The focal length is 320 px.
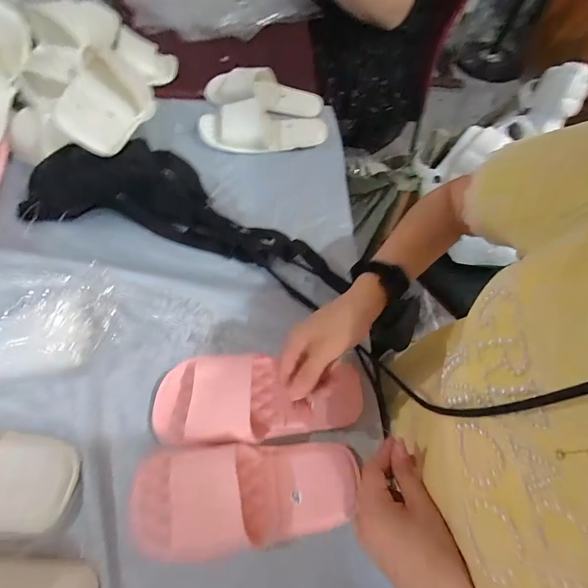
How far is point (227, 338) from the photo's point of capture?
0.404m

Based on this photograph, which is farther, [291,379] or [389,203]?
[389,203]

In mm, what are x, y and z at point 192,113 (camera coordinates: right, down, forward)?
(-212, -376, 659)

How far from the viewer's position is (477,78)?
1.956 metres

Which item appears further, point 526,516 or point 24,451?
point 24,451

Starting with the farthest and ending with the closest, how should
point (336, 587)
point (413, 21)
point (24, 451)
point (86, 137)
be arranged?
1. point (413, 21)
2. point (86, 137)
3. point (336, 587)
4. point (24, 451)

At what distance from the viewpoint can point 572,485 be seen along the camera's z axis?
16.4 cm

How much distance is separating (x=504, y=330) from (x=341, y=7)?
0.997 m

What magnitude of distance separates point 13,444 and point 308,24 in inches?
40.84

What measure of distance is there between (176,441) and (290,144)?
0.523 metres

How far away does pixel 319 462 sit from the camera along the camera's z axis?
0.344 meters

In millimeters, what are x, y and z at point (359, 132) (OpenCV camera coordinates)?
(230, -570, 1120)

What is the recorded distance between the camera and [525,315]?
20.3 cm

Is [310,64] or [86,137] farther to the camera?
[310,64]

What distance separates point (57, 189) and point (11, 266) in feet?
0.435

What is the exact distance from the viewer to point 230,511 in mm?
295

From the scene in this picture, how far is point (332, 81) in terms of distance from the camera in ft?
3.131

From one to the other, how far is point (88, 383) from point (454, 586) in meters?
0.392

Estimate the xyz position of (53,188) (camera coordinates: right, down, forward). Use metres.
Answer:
(-0.362, -0.159, 0.478)

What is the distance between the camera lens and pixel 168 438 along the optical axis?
345 millimetres

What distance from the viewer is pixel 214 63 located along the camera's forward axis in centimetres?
74.4

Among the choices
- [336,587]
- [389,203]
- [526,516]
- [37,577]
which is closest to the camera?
[526,516]

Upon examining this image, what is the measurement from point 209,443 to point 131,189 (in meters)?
0.395
